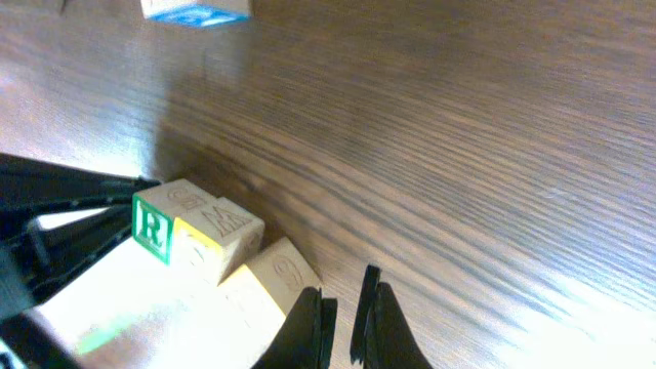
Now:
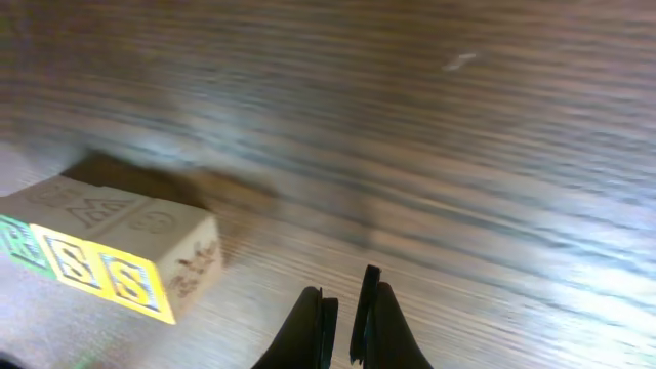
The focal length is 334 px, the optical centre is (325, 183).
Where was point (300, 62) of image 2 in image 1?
[434, 161]
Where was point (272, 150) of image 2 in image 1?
[387, 213]
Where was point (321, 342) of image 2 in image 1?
on the gripper
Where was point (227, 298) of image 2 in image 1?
hidden
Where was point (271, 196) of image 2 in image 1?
[372, 245]
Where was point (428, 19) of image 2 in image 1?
[540, 162]
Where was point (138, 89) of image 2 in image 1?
[291, 141]
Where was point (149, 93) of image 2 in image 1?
[299, 146]
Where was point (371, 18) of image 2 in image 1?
[498, 150]
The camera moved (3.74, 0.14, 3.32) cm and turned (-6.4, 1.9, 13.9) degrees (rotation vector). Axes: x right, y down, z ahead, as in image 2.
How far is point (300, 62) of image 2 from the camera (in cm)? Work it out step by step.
Same point in image 1: (434, 161)
Lens distortion: small
Corrected for the turn = (434, 161) rotated by (6.4, -1.9, -13.9) degrees = (411, 99)
Disparity in x = 411 - 300 = 111 px
Pixels from centre = 411 - 325 = 86 px
Depth = (focal length * move right - pixels from centre * move ahead) / disparity = (334 * 3.74 - 86 * 3.32) / 111 = (1249.16 - 285.52) / 111 = 963.64 / 111 = 8.7 cm
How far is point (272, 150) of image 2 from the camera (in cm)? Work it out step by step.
Same point in image 1: (387, 213)
Lens distortion: small
Corrected for the turn = (387, 213) rotated by (6.4, -1.9, -13.9) degrees = (376, 162)
Disparity in x = 376 - 272 = 104 px
Pixels from centre = 376 - 325 = 51 px
Depth = (focal length * move right - pixels from centre * move ahead) / disparity = (334 * 3.74 - 51 * 3.32) / 104 = (1249.16 - 169.32) / 104 = 1079.84 / 104 = 10.4 cm
